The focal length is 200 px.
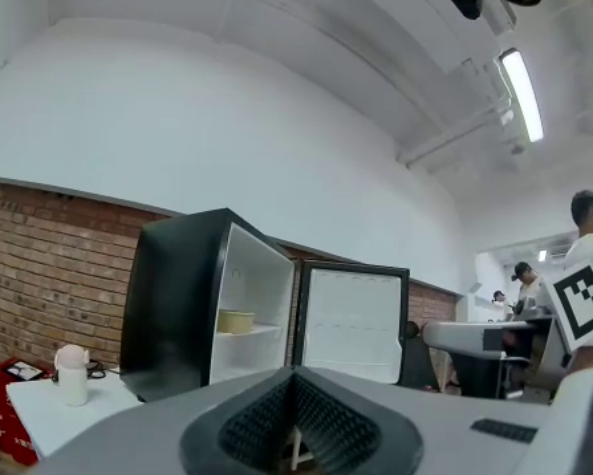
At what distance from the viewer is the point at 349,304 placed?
2.196 feet

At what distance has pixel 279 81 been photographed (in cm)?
155.9

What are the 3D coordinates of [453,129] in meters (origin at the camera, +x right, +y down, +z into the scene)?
(1.589, -1.146, 1.670)

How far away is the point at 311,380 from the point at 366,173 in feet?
6.40

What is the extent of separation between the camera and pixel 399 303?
65.6 cm

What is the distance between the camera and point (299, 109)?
61.85 inches

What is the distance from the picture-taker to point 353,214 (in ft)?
5.15

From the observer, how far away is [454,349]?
135 mm

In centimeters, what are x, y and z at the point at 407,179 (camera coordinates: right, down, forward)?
(131.5, -70.7, 221.0)

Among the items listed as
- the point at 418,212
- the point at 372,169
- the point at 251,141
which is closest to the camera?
the point at 251,141

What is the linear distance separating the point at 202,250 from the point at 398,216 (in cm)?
196.7

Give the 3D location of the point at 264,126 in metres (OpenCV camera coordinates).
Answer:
(-0.218, -0.793, 1.344)

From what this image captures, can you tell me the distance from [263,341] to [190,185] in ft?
2.89

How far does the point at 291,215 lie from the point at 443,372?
8.716ft

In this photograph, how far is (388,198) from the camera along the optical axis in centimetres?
188.2

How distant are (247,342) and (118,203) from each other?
0.96m

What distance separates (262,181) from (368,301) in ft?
3.06

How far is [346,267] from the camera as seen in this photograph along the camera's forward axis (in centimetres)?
71.1

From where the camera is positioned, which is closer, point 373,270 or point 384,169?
point 373,270

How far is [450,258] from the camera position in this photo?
95.32 inches

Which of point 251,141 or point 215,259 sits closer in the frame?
point 215,259

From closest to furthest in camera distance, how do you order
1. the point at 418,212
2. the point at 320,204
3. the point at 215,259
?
the point at 215,259 → the point at 320,204 → the point at 418,212

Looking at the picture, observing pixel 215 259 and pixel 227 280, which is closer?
pixel 215 259
